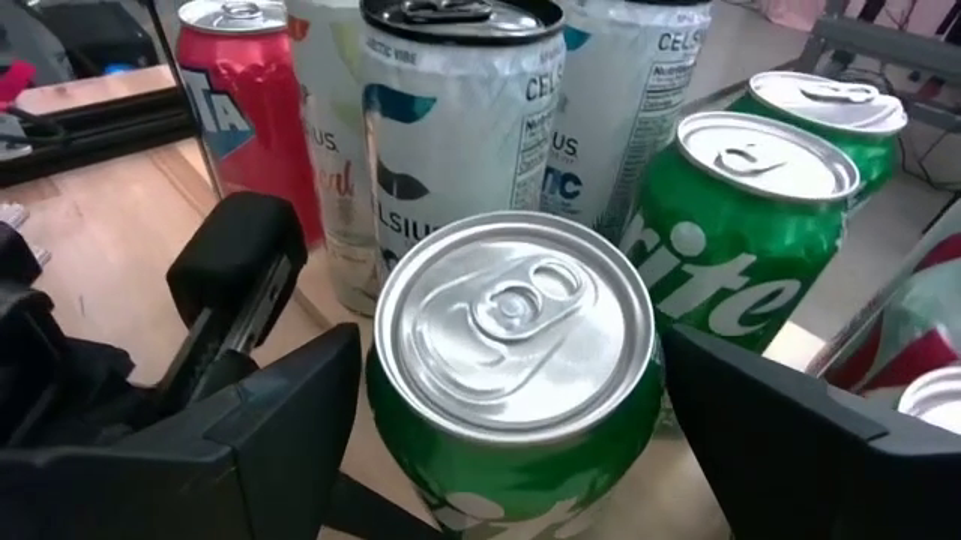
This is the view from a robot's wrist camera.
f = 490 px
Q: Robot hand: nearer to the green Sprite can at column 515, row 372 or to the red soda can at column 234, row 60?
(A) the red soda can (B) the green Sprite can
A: (B)
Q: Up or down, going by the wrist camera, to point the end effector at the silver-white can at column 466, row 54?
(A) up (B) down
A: (A)
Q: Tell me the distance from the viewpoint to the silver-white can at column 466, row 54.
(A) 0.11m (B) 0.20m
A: (A)
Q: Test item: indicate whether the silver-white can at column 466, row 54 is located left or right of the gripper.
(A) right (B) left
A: (B)
